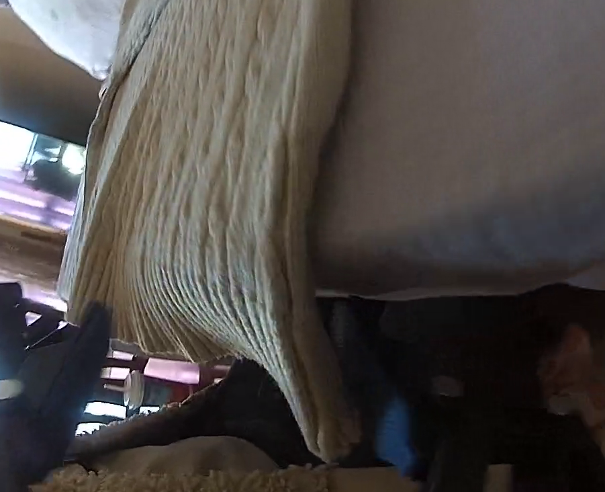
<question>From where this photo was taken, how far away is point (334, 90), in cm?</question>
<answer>8.2 cm</answer>
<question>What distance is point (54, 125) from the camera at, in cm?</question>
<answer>123.4 cm</answer>
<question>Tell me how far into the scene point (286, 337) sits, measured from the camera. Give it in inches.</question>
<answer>3.2 in</answer>
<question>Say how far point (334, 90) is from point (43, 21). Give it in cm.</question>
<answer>76.9 cm</answer>
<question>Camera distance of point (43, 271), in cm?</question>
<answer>282.8 cm</answer>
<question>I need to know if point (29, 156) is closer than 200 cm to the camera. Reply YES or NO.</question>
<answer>YES</answer>
